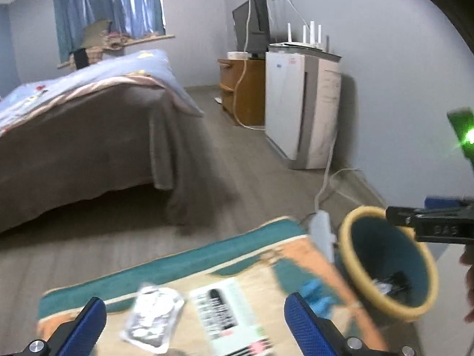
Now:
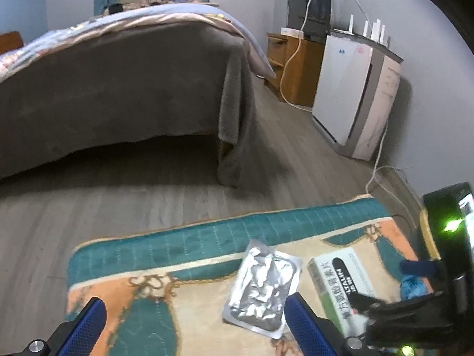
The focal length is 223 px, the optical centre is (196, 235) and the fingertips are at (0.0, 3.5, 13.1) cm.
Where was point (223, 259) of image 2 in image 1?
[125, 298]
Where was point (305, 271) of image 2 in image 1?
[188, 301]
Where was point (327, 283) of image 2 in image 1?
[197, 311]
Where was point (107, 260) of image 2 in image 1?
[57, 303]
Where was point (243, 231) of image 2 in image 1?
[141, 275]
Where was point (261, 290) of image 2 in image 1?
[146, 319]
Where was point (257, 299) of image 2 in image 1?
[143, 325]
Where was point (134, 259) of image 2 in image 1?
[72, 301]
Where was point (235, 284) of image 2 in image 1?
[130, 315]
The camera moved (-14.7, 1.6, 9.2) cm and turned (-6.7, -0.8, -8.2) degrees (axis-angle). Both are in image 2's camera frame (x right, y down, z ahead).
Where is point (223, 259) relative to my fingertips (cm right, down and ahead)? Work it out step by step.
In image 1: (125, 298)
Lens distortion: too large to triangulate
Estimated depth ~ 24.3 cm
Right of the camera = (x - centre x) * depth / focal length = (223 - 196) * 24.3 / 223 = 2.9 cm
Down from the camera = (y - centre y) * depth / focal length = (259 - 235) * 24.3 / 223 = 2.6 cm
From the fingertips = (right, down, depth) - fingertips = (2.9, 2.6, 24.3) - (0.0, 3.5, 13.1) = (2.9, -0.9, 11.2) cm
Between the fingers? no
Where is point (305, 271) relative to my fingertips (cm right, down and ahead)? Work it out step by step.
In image 1: (188, 301)
Lens distortion: too large to triangulate
Estimated depth ~ 23.8 cm
Right of the camera ~ 12.8 cm
Down from the camera ~ 4.2 cm
From the fingertips = (right, down, depth) - fingertips = (12.8, 4.2, 23.8) - (0.0, 3.5, 13.1) = (12.8, 0.7, 10.7) cm
Between the fingers? no
